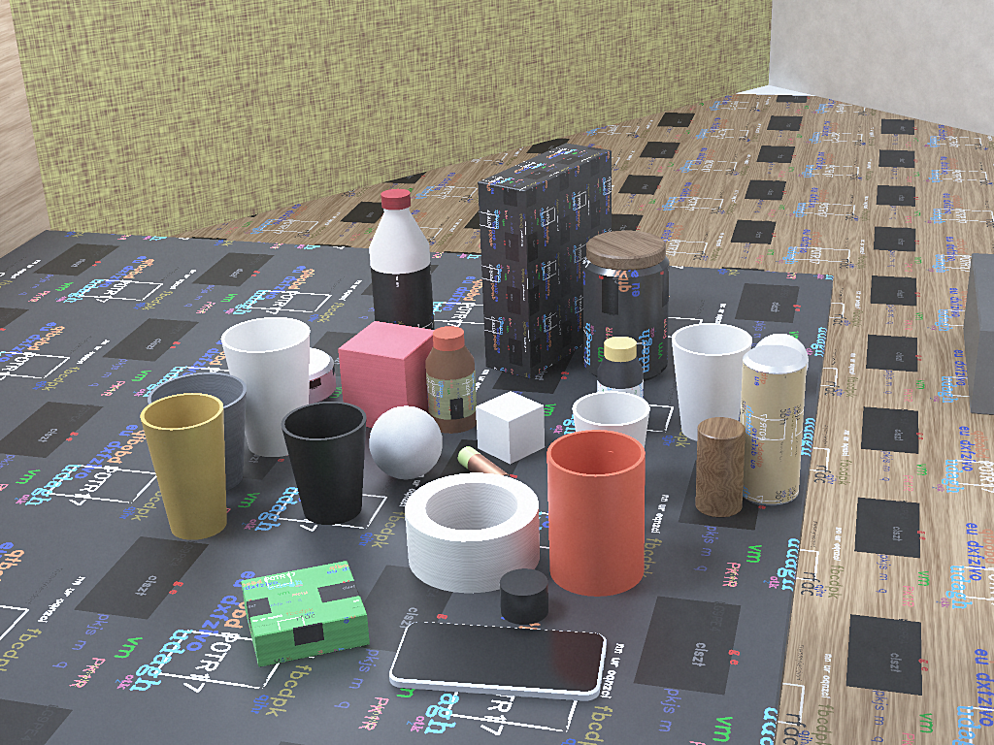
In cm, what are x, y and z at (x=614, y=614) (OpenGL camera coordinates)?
(9.1, -18.7, -108.7)

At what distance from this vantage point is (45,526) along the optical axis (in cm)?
123.9

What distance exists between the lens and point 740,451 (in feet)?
3.90

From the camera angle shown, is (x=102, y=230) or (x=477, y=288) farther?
(x=102, y=230)

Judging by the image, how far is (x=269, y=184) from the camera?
4.44 meters

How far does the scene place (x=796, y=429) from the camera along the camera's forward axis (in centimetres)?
119.4

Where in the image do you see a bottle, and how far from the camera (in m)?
[451,381], 1.346 m

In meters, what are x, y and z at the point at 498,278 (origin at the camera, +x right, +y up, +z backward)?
(0.002, 0.096, -1.448)

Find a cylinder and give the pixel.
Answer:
(719, 467)

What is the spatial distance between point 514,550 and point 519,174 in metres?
0.47

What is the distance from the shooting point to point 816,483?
279.4cm

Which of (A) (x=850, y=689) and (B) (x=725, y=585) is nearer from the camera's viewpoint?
(B) (x=725, y=585)

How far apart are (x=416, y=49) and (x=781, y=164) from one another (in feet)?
4.18

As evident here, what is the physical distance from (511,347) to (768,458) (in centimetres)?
36.3

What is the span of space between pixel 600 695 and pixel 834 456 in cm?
199.2

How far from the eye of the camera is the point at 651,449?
52.16 inches

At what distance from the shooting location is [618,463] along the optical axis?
1.14m

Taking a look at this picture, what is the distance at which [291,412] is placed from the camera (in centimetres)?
122.4

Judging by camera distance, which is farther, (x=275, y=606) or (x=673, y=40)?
(x=673, y=40)
